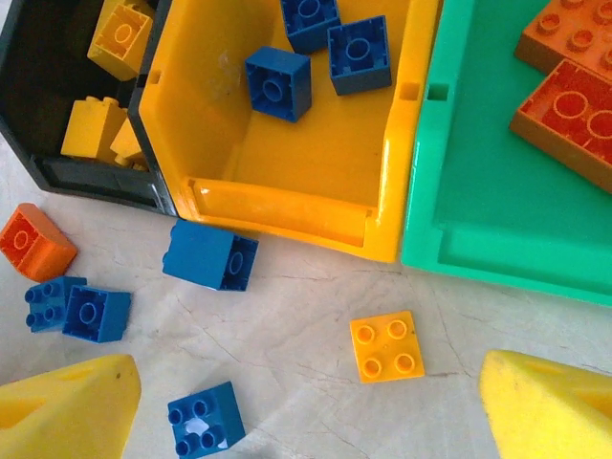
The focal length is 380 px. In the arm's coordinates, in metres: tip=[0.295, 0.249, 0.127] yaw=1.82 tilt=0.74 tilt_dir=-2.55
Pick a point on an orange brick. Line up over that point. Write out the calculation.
Orange brick: at (385, 343)
Spot straight below the gripper: (367, 344)
Gap right in the picture ≈ 0.008 m
Gap up in the picture ≈ 0.001 m
Picture right, in the arm's axes = (cos(yaw), sin(yaw)) = (cos(1.82), sin(1.82)) = (-0.247, 0.969)
Picture up, in the arm's axes = (-sin(yaw), cos(yaw)) = (-0.969, -0.247)
Move = gap right × picture right + gap up × picture up = 0.008 × (-0.247, 0.969) + 0.001 × (-0.969, -0.247) = (-0.003, 0.008) m
Goal = tip + move = (0.295, 0.249) + (-0.003, 0.008) = (0.292, 0.257) m
Length of the move = √((-0.003)² + 0.008²) = 0.009 m
Lined up before the move (within 0.02 m)? 0.009 < 0.02, so yes
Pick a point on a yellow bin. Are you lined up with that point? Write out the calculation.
Yellow bin: at (321, 181)
Spot straight below the gripper: (367, 344)
Gap right in the picture ≈ -0.022 m
Gap up in the picture ≈ 0.090 m
Picture right, in the arm's axes = (cos(yaw), sin(yaw)) = (cos(1.82), sin(1.82)) = (-0.247, 0.969)
Picture up, in the arm's axes = (-sin(yaw), cos(yaw)) = (-0.969, -0.247)
Move = gap right × picture right + gap up × picture up = -0.022 × (-0.247, 0.969) + 0.090 × (-0.969, -0.247) = (-0.082, -0.044) m
Goal = tip + move = (0.295, 0.249) + (-0.082, -0.044) = (0.213, 0.205) m
Length of the move = √((-0.082)² + (-0.044)²) = 0.093 m
Lined up (within 0.02 m)? 0.093 ≥ 0.02, so no
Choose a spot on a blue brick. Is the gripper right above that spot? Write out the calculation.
Blue brick: at (279, 76)
Spot straight below the gripper: (367, 344)
Gap right in the picture ≈ -0.038 m
Gap up in the picture ≈ 0.144 m
Picture right, in the arm's axes = (cos(yaw), sin(yaw)) = (cos(1.82), sin(1.82)) = (-0.247, 0.969)
Picture up, in the arm's axes = (-sin(yaw), cos(yaw)) = (-0.969, -0.247)
Move = gap right × picture right + gap up × picture up = -0.038 × (-0.247, 0.969) + 0.144 × (-0.969, -0.247) = (-0.130, -0.072) m
Goal = tip + move = (0.295, 0.249) + (-0.130, -0.072) = (0.165, 0.177) m
Length of the move = √((-0.130)² + (-0.072)²) = 0.149 m
Lined up (within 0.02 m)? 0.149 ≥ 0.02, so no
